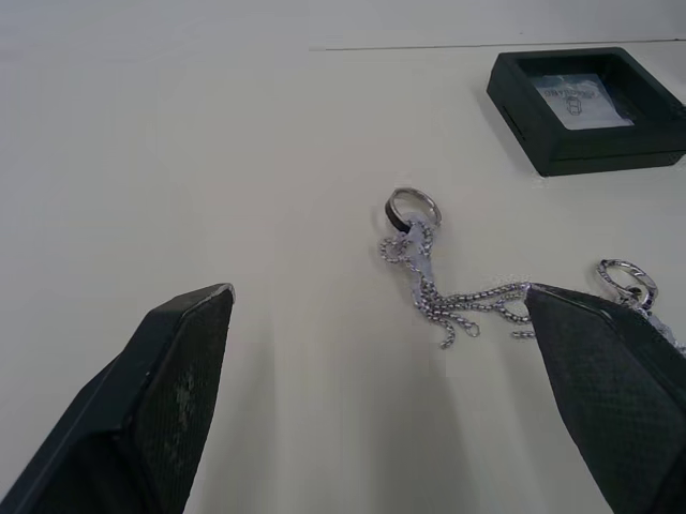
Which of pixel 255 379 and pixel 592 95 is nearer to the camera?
pixel 255 379

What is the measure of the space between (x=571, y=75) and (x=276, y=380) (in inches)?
8.02

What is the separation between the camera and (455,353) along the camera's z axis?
0.434ft

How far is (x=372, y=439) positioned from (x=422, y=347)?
0.107 feet

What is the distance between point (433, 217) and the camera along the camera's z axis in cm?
16.7

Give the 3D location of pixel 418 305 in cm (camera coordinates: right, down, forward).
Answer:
(2.5, 1.7, 14.1)

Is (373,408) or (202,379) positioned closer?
(202,379)

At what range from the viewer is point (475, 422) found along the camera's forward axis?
0.391 feet

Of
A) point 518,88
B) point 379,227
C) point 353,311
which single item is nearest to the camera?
point 353,311

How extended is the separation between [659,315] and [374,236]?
0.335ft

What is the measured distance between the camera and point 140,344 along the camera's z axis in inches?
2.63

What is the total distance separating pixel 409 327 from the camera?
5.42 inches

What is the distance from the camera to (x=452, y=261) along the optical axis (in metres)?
0.15

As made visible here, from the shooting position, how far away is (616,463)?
6.8 centimetres

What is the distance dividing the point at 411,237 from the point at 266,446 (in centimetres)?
8.1

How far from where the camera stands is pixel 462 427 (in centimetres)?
11.8

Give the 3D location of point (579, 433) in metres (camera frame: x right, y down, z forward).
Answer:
(0.045, 0.034, 0.078)

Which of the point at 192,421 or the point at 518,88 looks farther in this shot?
the point at 518,88

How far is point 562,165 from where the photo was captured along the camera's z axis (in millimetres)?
177

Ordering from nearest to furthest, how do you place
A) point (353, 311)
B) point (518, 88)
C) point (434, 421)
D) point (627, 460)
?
1. point (627, 460)
2. point (434, 421)
3. point (353, 311)
4. point (518, 88)

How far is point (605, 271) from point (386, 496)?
109mm

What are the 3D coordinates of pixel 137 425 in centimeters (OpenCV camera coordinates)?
(-2.7, 2.3, 5.6)
